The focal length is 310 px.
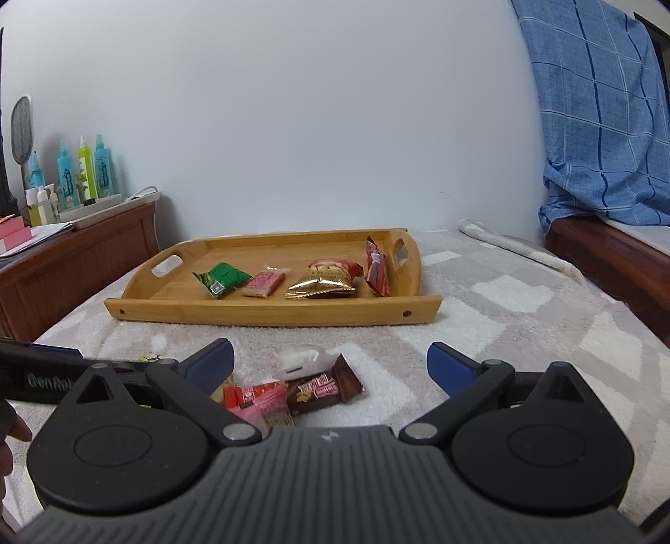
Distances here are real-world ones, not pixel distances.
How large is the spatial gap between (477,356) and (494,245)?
1.135 ft

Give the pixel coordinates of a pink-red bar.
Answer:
(264,282)

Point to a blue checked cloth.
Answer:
[594,117]

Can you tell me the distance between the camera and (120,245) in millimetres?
574

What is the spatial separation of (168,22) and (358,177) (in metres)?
0.68

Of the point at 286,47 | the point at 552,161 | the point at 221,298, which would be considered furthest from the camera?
the point at 286,47

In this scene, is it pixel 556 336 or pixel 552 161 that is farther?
pixel 552 161

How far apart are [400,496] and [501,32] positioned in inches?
32.19

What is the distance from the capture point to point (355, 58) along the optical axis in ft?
1.87

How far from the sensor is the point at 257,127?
655mm

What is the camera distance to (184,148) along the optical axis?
0.69 metres

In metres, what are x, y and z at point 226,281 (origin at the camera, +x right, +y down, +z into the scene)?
(-0.121, 0.018, 0.346)

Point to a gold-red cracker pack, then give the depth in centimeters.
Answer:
(327, 280), 29.1 centimeters

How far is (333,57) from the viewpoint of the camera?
1.884ft

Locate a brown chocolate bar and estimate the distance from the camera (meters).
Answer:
[324, 389], 0.200 meters

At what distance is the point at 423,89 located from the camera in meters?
0.58

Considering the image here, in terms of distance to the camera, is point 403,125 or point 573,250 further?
point 403,125

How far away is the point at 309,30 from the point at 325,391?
2.324ft

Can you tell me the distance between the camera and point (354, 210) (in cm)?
70.0

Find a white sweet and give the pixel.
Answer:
(302,359)

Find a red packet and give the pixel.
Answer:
(377, 274)

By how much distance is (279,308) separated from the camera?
283 millimetres

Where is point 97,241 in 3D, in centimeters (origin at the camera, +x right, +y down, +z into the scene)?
(-47.2, -5.1, 50.1)
